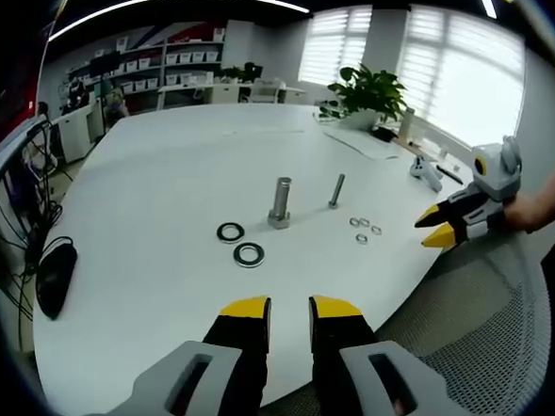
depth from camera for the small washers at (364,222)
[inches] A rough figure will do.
12 in
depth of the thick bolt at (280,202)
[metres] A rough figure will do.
0.26 m
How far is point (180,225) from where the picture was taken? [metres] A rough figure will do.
0.25 m
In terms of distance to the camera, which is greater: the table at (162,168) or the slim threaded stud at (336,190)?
the table
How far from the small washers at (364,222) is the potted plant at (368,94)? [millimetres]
830 mm
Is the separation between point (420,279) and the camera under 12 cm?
no
